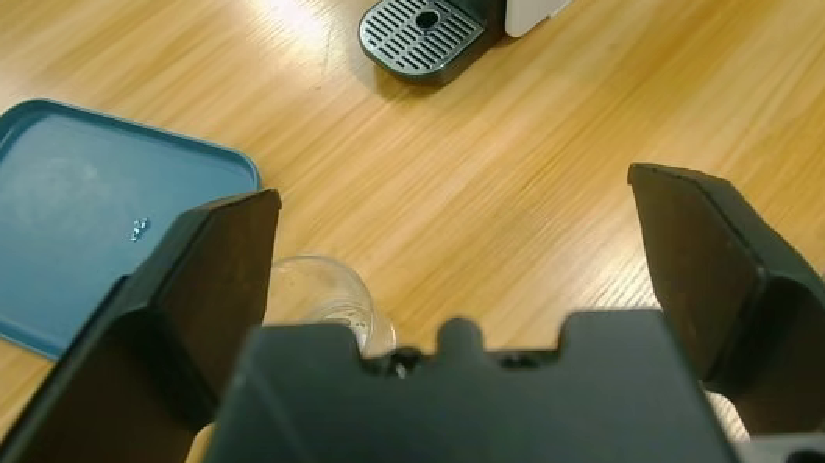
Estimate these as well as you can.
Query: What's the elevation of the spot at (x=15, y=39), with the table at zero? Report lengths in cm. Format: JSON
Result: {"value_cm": 0.0}
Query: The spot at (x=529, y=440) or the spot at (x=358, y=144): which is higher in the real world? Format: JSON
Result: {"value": "spot at (x=529, y=440)"}
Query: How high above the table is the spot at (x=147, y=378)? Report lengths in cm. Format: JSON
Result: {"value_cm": 22.3}
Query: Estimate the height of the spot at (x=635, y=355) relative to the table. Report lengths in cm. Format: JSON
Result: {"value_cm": 24.4}
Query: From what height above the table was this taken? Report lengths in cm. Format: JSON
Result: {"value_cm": 29.9}
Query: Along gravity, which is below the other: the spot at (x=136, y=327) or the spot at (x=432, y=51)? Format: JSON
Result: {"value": "spot at (x=432, y=51)"}
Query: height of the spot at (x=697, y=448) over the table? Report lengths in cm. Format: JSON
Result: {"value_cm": 25.0}
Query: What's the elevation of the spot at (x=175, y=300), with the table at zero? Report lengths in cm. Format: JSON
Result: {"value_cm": 22.5}
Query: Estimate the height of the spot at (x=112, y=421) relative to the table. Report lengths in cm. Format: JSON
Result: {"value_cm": 22.8}
